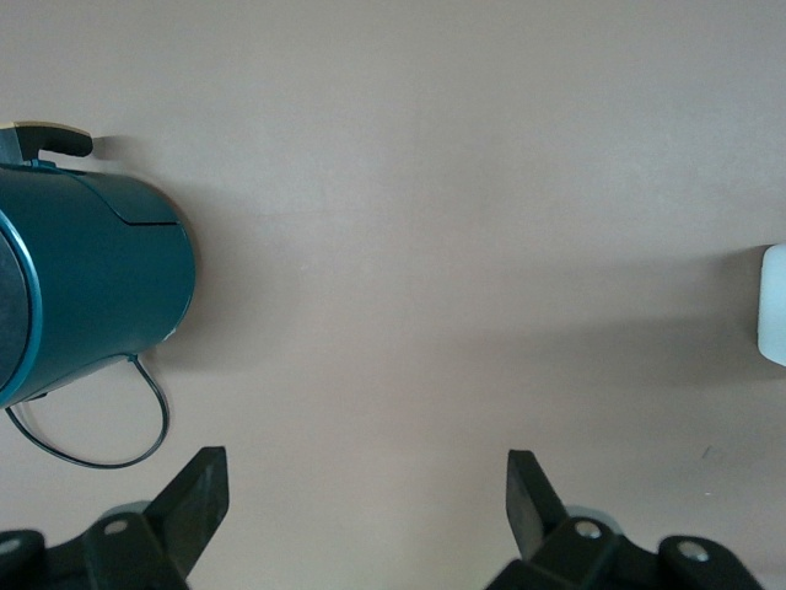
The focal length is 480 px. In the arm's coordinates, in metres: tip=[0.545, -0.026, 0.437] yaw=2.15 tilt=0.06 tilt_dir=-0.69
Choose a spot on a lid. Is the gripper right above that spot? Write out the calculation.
Lid: pixel (15, 307)
Spot straight below the gripper: (410, 312)
Error right in the picture ≈ -0.294 m
Error up in the picture ≈ 0.039 m
Picture right, in the arm's axes = (cos(yaw), sin(yaw)) = (cos(2.15), sin(2.15)) = (-0.547, 0.837)
Picture up, in the arm's axes = (-sin(yaw), cos(yaw)) = (-0.837, -0.547)
Move = error right × picture right + error up × picture up = -0.294 × (-0.547, 0.837) + 0.039 × (-0.837, -0.547) = (0.128, -0.267) m
Goal = tip + move = (0.545, -0.026) + (0.128, -0.267) = (0.673, -0.293) m
Distance to move = √(0.128² + (-0.267)²) = 0.296 m
Lined up (within 0.02 m)? 0.296 ≥ 0.02, so no
